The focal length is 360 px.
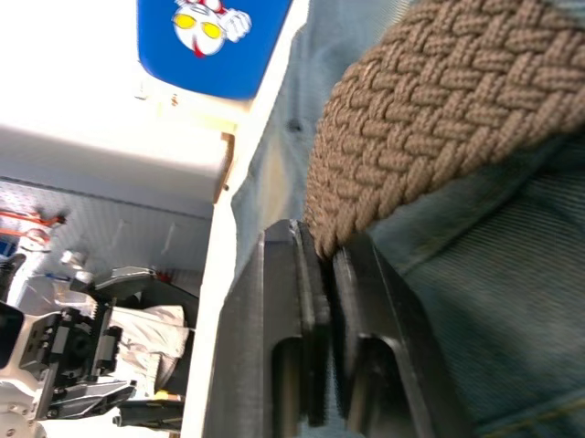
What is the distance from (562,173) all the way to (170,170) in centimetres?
94.5

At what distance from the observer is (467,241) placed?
0.321ft

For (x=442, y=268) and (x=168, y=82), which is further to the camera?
(x=168, y=82)

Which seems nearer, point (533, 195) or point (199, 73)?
point (533, 195)

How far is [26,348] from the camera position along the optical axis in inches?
9.52

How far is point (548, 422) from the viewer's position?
0.242 feet

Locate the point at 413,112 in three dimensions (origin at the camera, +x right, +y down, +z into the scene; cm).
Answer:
(2.2, -1.9, 6.6)

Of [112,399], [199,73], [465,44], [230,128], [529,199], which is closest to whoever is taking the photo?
[465,44]

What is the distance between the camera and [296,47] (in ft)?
1.16

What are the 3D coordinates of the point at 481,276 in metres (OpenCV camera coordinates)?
(0.050, 0.016, 0.094)

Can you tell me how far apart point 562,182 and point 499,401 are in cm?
5.2

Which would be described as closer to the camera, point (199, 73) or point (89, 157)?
point (199, 73)

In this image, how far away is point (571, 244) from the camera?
77mm

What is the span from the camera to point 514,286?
0.280 ft

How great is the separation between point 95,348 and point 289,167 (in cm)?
20.9

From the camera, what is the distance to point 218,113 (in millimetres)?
688

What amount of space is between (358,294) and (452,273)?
5.4cm

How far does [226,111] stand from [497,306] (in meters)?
0.66

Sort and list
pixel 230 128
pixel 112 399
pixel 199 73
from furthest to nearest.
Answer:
pixel 230 128, pixel 199 73, pixel 112 399

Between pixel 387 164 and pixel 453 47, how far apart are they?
24mm

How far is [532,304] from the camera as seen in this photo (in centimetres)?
8.1

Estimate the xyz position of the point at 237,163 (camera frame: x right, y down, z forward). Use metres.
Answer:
(-0.112, -0.108, 0.740)

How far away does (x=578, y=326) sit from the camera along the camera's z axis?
2.86 inches
